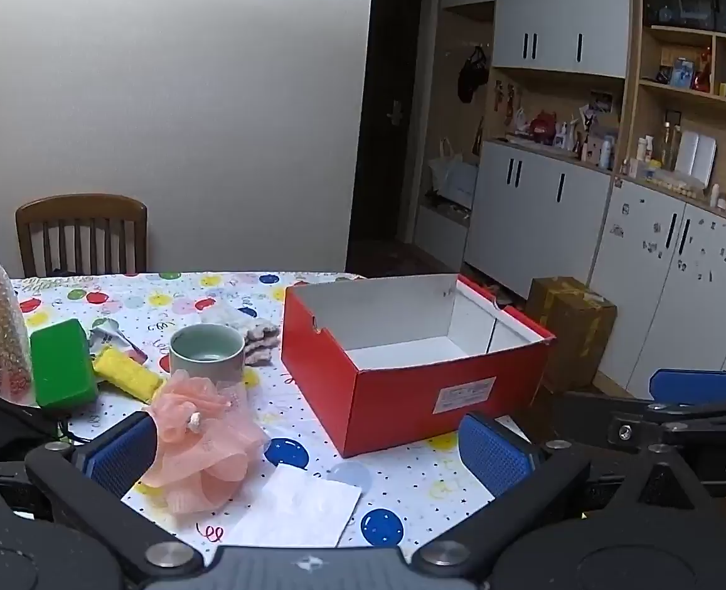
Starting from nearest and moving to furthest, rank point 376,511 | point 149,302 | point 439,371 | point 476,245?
point 376,511, point 439,371, point 149,302, point 476,245

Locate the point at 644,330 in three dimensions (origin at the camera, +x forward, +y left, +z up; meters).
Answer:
(1.791, -1.242, -0.146)

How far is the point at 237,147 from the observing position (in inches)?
55.70

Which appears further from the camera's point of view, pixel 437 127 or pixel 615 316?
pixel 437 127

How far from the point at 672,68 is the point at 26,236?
8.835 feet

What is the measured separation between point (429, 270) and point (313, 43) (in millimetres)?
2027

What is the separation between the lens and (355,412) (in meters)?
0.44

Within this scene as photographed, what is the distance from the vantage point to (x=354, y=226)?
135.03 inches

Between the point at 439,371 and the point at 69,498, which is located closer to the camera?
the point at 69,498

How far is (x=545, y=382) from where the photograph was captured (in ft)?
6.59

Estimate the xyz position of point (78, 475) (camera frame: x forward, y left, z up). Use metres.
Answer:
(0.075, 0.055, -0.036)

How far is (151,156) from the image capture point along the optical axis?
4.282 feet

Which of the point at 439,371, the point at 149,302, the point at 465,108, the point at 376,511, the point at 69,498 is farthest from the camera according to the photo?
the point at 465,108

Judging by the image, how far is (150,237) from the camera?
140.4 centimetres

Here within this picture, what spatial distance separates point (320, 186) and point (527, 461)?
61.25 inches

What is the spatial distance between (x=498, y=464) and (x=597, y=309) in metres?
2.00

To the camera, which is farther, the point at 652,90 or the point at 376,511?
the point at 652,90

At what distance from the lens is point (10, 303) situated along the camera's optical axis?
0.42m

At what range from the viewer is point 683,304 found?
63.49 inches

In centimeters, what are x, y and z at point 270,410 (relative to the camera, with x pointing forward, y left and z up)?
(52.0, 10.5, -13.3)

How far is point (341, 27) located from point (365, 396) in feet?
4.50

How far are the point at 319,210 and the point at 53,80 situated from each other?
1001 millimetres

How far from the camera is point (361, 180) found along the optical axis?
3.31 m
